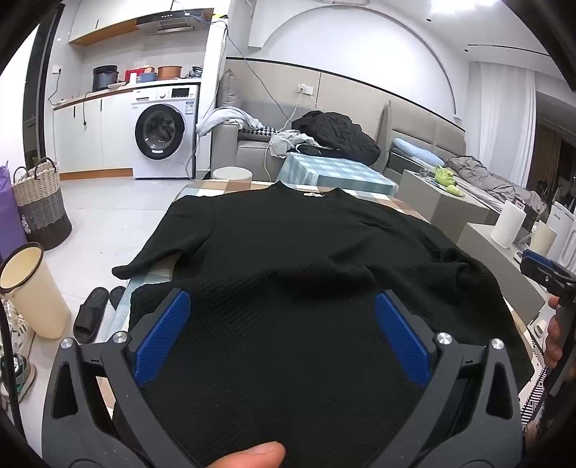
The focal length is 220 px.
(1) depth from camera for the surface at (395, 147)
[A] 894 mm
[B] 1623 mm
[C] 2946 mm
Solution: [C] 2946 mm
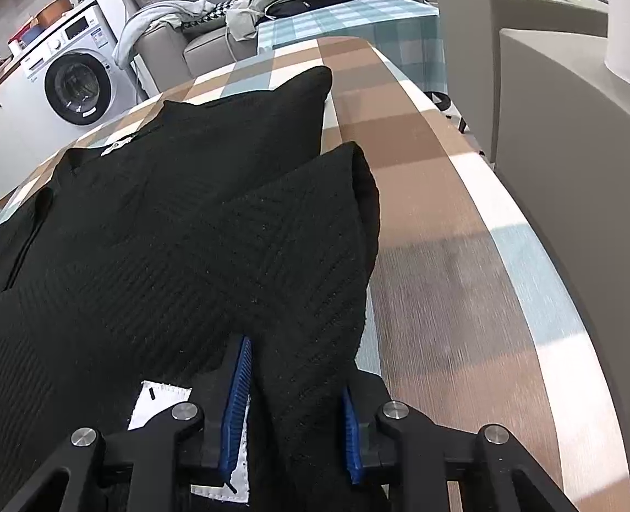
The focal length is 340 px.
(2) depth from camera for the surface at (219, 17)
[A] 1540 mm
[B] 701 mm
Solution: [A] 1540 mm
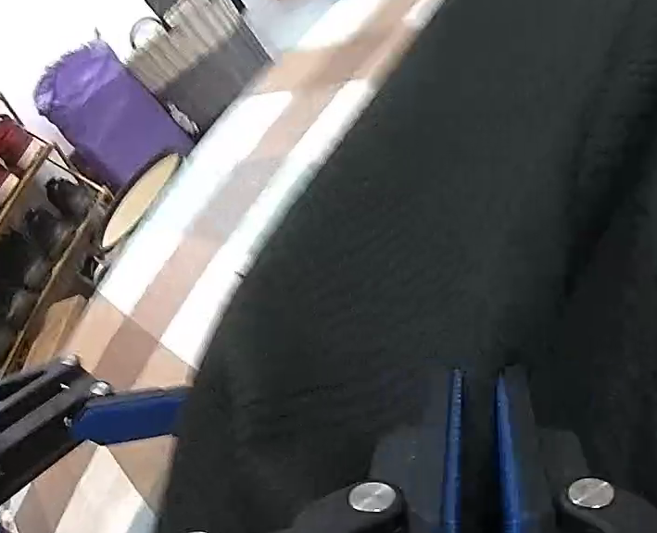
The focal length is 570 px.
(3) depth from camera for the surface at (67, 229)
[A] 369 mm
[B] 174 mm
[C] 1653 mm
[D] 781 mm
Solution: [C] 1653 mm
